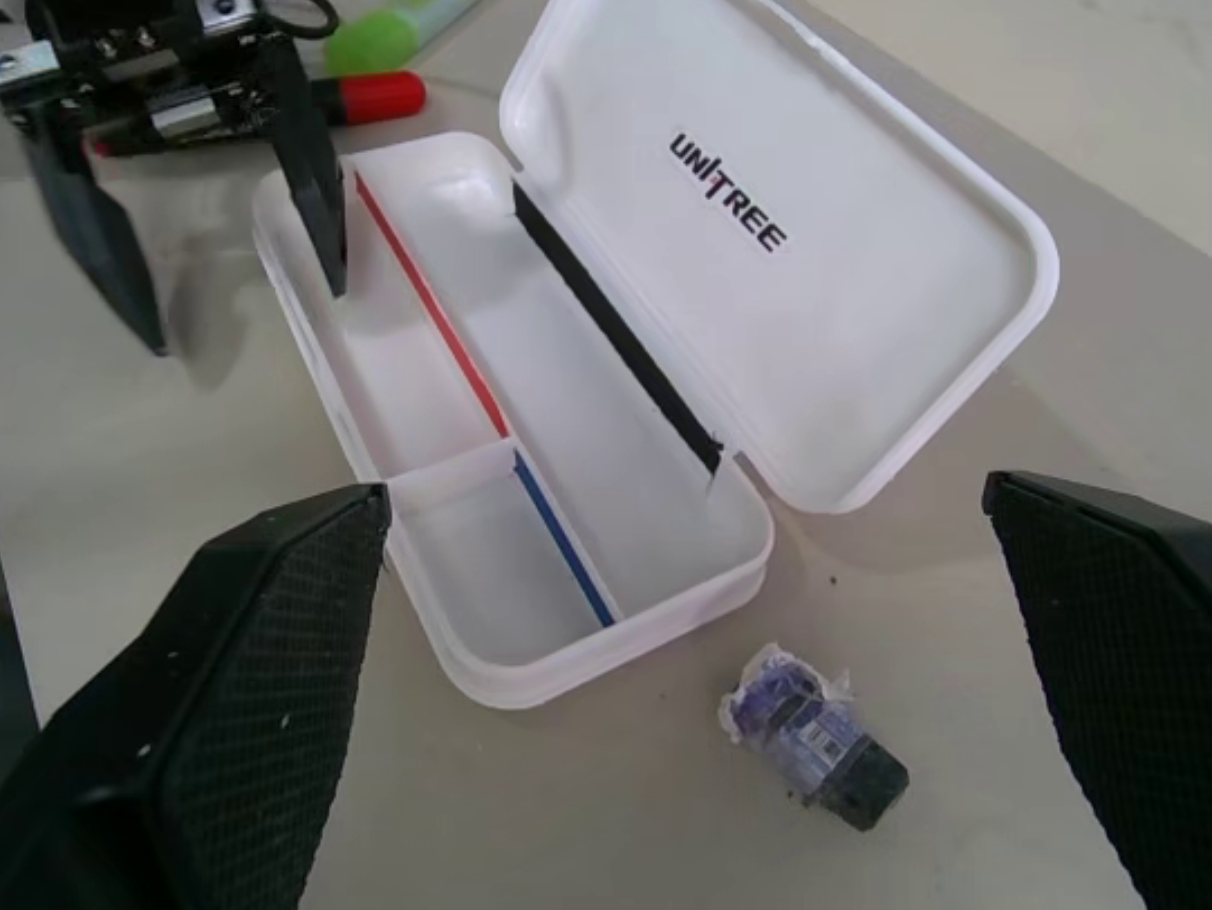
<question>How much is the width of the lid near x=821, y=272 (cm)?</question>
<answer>About 9.1 cm, judging by the image.</answer>
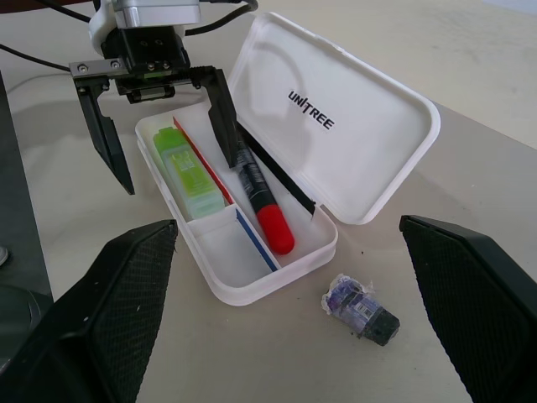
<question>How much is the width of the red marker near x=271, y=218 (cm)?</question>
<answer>About 1.6 cm, judging by the image.</answer>
